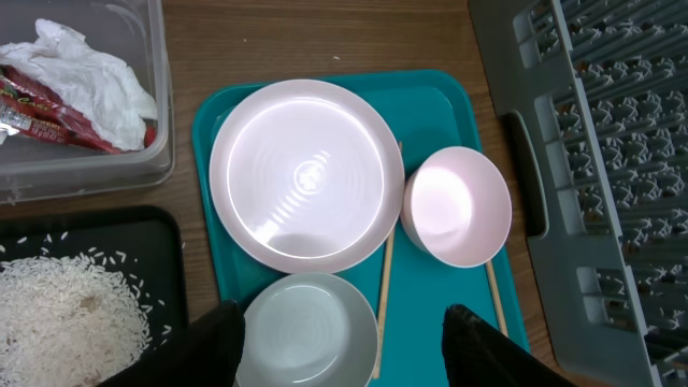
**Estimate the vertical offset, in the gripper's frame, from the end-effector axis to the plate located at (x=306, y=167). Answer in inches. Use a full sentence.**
The gripper's vertical error to the plate located at (x=306, y=167), expressed in its own frame, is 2.2 inches down.

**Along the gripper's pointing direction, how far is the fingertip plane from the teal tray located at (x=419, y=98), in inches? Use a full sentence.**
Along the gripper's pointing direction, the teal tray located at (x=419, y=98) lies ahead of the fingertips by 13.3 inches.

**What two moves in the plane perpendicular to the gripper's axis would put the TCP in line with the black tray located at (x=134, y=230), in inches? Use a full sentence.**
The alignment correction needed for the black tray located at (x=134, y=230) in the gripper frame is 7.0 inches left and 3.3 inches down.

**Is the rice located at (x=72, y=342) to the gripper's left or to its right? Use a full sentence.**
Horizontally, the rice located at (x=72, y=342) is offset from the gripper to the left.

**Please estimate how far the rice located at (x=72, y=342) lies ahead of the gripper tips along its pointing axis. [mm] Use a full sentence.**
For the fingertips to be even with the rice located at (x=72, y=342), the arm must advance 117 millimetres.

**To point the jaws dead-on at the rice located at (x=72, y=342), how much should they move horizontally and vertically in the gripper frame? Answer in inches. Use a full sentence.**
The sideways and vertical offset from the gripper's axis to the rice located at (x=72, y=342) is 8.2 inches left and 5.8 inches down.

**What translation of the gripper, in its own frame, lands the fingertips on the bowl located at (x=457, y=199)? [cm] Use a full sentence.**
The TCP reaches the bowl located at (x=457, y=199) after a tool-frame translation of 12.5 centimetres right, 10.3 centimetres down and 27.6 centimetres forward.

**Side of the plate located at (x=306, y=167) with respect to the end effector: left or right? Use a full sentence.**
Relative to my fingers, the plate located at (x=306, y=167) is on my left.

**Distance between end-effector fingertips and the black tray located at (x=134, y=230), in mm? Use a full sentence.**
The distance separating the black tray located at (x=134, y=230) from the fingertips is 266 millimetres.

